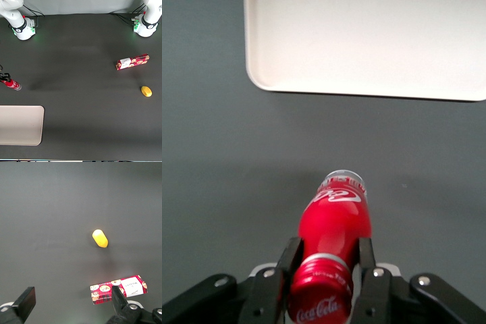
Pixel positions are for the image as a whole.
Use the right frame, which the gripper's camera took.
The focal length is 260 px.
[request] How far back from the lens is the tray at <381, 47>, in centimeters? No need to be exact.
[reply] 38 cm
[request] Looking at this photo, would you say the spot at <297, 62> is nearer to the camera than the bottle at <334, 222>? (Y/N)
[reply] N
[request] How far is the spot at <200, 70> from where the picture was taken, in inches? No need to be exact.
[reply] 16 in
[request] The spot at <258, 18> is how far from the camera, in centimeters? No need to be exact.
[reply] 39 cm
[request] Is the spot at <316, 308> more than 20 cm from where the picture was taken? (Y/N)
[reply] N
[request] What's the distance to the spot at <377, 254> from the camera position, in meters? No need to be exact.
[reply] 0.45 m
